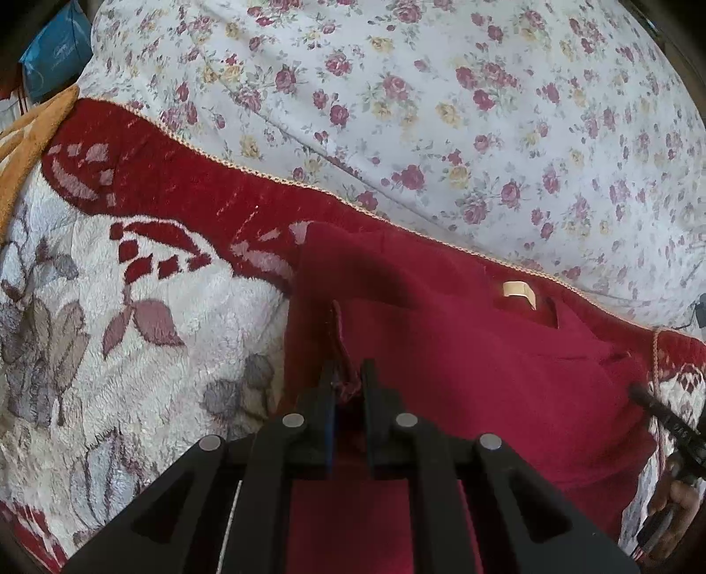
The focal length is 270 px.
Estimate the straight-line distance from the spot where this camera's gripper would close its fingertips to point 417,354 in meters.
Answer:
0.035

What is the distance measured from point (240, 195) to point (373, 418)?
24.3 cm

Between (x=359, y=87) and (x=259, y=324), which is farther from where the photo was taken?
(x=359, y=87)

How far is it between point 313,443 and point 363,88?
11.12 inches

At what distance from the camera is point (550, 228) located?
251 mm

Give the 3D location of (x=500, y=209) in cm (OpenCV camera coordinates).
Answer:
(16.5, -9.5, 25.3)

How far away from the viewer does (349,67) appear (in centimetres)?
20.0

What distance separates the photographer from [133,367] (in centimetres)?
13.4

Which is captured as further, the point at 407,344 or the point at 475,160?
the point at 475,160

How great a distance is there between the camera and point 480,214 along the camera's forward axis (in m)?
0.260

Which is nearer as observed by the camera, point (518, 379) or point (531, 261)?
point (518, 379)

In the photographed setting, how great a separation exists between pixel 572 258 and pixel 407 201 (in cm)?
24.0

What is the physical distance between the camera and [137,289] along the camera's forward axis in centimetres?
17.0

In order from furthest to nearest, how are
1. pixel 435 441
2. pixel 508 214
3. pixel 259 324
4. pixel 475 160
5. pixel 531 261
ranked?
pixel 531 261
pixel 508 214
pixel 475 160
pixel 259 324
pixel 435 441

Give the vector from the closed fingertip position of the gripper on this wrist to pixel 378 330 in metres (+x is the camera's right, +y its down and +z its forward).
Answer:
(0.015, -0.017, 0.007)

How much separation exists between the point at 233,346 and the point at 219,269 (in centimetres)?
7.5

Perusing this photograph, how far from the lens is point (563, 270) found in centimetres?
28.0

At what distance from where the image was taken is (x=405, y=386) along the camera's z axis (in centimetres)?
12.3

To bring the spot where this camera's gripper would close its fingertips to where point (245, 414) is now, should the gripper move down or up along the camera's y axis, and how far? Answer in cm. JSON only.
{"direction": "down", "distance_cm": 3.1}

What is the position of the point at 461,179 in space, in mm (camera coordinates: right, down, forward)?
(114, -119, 241)

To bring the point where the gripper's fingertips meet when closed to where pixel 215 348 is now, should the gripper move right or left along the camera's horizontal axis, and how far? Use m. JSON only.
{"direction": "left", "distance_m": 0.078}

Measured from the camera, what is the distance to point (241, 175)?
0.824ft

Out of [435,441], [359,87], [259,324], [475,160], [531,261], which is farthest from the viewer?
[531,261]

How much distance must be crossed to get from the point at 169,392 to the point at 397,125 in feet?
0.942

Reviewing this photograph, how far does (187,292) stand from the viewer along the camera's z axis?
17.6 cm

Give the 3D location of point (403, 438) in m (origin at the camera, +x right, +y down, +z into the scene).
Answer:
(0.016, 0.041, 0.069)

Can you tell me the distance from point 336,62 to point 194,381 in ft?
0.986
